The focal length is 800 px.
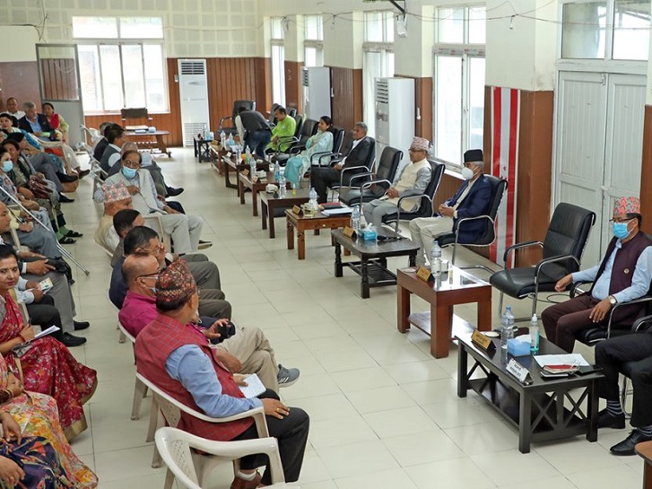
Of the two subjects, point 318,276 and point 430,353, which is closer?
point 430,353

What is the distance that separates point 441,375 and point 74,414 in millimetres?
2244

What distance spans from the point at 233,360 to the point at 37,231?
3.46 meters

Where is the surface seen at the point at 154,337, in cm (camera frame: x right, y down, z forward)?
(-70, 38, 327)

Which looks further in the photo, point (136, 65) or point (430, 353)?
point (136, 65)

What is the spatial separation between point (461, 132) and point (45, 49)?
995 centimetres

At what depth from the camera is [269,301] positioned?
6.78 meters

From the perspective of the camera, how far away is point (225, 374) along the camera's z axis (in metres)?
3.45

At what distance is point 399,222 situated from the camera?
8582 millimetres

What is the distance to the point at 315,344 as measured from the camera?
5.74m

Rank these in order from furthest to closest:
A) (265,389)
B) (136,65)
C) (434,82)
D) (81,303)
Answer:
(136,65) → (434,82) → (81,303) → (265,389)

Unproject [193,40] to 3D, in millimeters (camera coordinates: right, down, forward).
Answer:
(-2795, -4289, 16845)

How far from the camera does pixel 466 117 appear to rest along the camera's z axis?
8.67 m

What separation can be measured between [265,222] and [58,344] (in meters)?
5.23

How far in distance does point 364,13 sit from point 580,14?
5.25 metres

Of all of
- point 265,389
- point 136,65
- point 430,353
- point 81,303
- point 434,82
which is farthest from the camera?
point 136,65

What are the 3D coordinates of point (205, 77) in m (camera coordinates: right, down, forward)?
(-2.57, -3.56, 17.08)

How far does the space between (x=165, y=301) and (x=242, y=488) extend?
3.29 feet

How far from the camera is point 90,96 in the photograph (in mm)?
16708

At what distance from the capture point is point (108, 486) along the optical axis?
3910mm

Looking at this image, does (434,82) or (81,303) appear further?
(434,82)

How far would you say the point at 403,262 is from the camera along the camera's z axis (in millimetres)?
7852

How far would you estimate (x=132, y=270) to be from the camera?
4.20 m
